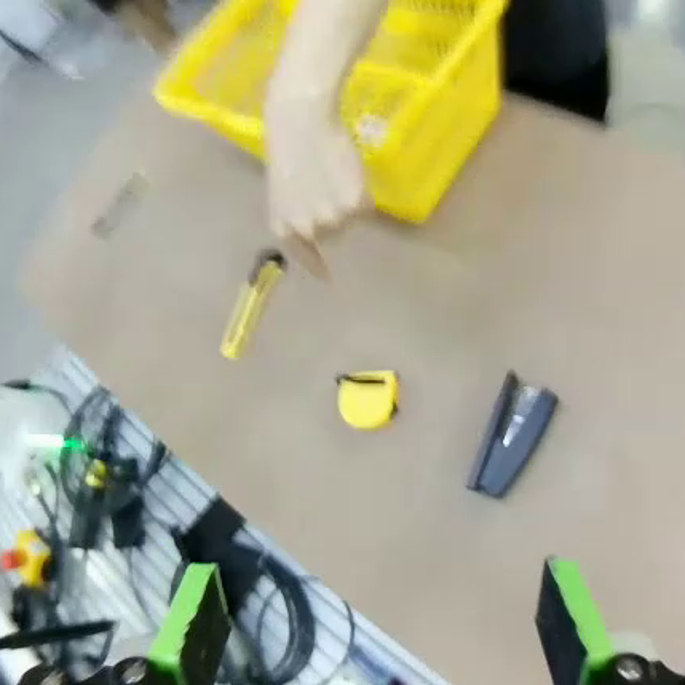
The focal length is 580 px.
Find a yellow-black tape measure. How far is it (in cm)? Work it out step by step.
Position in the image: (366, 399)
Edge pixels: (337, 400), (398, 400)
Apparent span = 398 − 337 = 61 px
Physical span ≈ 6.5 cm
Distance from the camera = focal length × physical span / apparent span = 580 × 6.5 / 61 = 61.8 cm
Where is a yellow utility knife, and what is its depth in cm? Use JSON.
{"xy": [251, 307], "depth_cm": 68.6}
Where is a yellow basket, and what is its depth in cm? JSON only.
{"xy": [377, 71], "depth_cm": 69.9}
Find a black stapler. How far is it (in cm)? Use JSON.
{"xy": [510, 433], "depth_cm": 52.8}
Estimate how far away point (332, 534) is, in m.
0.596
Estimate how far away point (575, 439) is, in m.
0.529
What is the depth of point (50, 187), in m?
2.411
